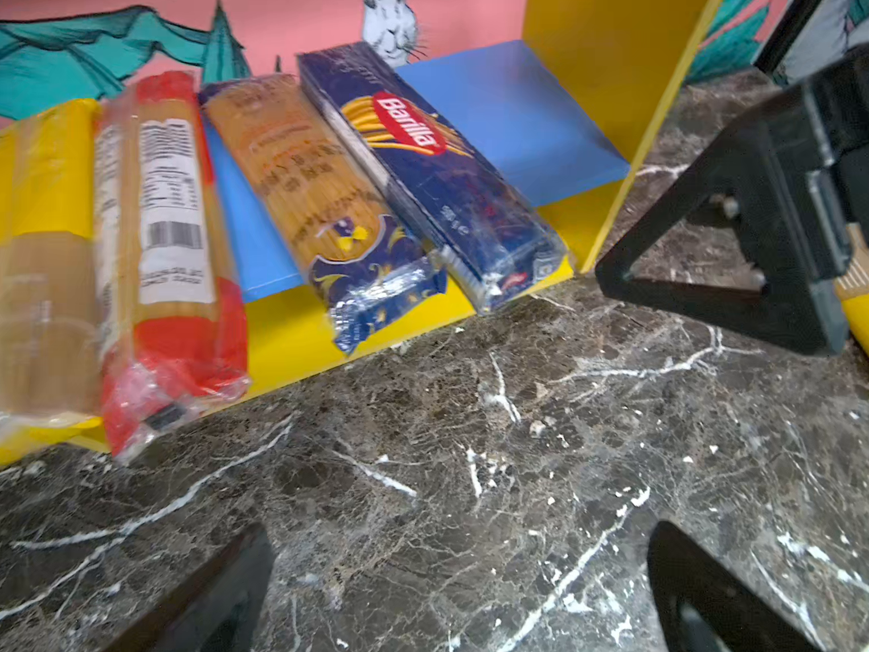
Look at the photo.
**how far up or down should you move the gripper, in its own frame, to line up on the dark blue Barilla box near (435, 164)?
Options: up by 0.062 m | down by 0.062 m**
up by 0.062 m

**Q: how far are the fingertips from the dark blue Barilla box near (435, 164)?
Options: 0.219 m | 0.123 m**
0.219 m

